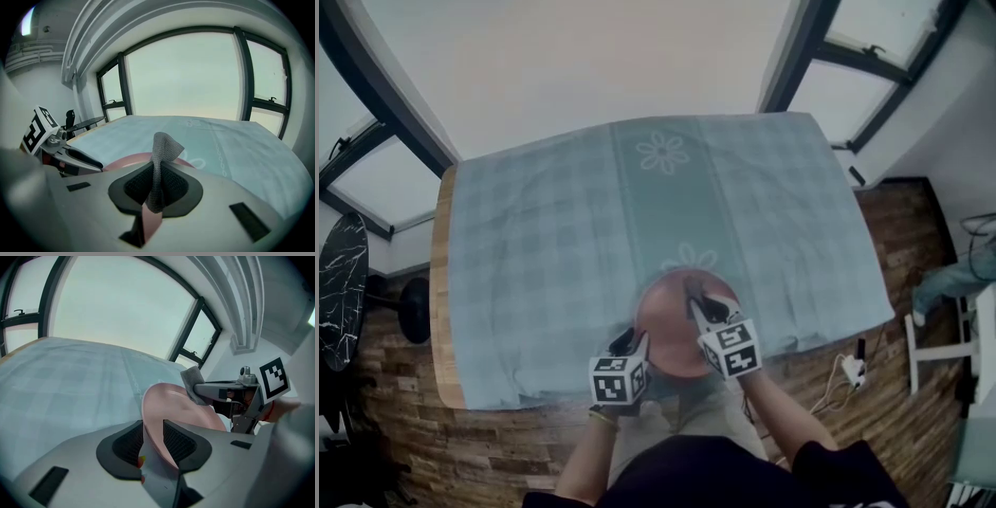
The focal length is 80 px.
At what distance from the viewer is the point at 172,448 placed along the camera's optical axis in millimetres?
75

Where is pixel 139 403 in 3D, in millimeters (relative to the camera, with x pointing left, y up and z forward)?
(44, -52, 182)

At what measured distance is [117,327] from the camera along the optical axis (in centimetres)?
68.8

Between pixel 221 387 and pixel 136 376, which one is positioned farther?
pixel 136 376

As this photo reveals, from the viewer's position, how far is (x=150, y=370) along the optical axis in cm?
37.8

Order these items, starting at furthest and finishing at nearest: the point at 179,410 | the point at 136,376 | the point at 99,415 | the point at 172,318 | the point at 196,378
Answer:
the point at 172,318 > the point at 136,376 > the point at 179,410 > the point at 196,378 > the point at 99,415

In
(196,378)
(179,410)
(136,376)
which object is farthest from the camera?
(136,376)

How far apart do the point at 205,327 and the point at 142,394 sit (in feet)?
5.382

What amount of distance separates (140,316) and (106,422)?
3.306ft

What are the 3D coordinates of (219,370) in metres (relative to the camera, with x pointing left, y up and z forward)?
(-1.314, 0.250, 1.441)

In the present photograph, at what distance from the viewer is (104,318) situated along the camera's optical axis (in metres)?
0.565

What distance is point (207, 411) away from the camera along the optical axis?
0.763 ft

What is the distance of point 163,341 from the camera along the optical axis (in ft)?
3.403

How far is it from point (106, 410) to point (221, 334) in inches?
84.57

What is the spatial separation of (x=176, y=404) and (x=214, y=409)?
10.3 centimetres

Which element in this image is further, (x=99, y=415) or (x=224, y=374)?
(x=224, y=374)

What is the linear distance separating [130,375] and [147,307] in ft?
2.965

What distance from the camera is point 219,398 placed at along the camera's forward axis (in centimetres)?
13.1

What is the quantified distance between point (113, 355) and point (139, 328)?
662 mm

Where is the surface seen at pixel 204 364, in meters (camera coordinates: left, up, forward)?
(-1.039, 0.380, 1.606)

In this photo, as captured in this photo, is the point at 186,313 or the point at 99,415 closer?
the point at 99,415

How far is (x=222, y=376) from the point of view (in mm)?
1433

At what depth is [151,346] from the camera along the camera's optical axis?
1016 millimetres
